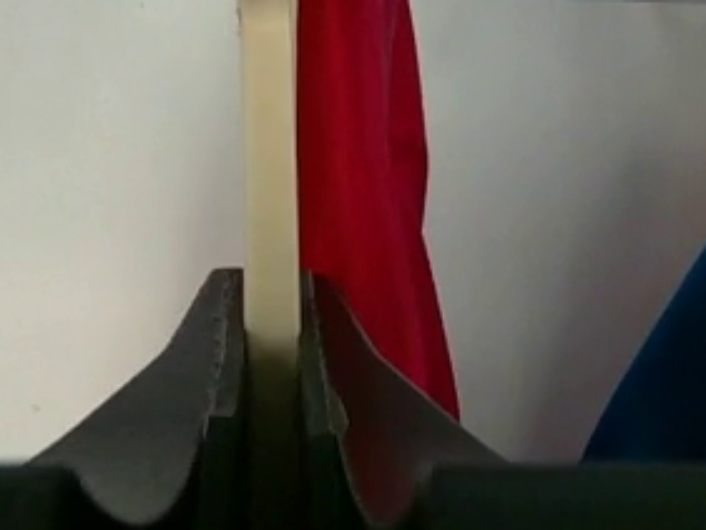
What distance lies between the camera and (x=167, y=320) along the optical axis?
545 mm

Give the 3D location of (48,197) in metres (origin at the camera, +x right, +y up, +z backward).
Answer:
(-0.180, 0.040, -0.570)

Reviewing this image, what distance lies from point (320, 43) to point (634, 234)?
1.453ft

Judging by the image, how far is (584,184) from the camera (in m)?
0.578

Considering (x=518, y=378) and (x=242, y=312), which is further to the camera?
(x=518, y=378)

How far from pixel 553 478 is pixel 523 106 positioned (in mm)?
577

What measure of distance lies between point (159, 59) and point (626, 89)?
288 mm

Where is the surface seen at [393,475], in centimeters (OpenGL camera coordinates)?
(0.3, -1.6, -7.8)

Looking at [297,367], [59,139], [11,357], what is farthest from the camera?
[59,139]

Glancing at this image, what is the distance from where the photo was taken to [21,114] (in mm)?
589

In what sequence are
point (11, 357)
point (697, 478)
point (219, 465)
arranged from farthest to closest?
point (11, 357) > point (219, 465) > point (697, 478)

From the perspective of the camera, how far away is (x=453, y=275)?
55.8 cm

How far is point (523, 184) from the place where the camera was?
0.577 meters

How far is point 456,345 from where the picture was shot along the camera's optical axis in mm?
544

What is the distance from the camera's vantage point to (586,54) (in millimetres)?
609

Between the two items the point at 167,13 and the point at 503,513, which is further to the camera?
the point at 167,13

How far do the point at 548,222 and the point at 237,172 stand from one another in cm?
18.2

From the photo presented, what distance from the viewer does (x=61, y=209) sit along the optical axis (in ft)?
1.861

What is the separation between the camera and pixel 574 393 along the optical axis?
536mm

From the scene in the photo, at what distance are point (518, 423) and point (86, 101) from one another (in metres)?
0.315

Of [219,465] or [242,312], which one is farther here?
[242,312]

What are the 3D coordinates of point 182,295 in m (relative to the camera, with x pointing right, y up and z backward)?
(-0.096, -0.016, -0.551)
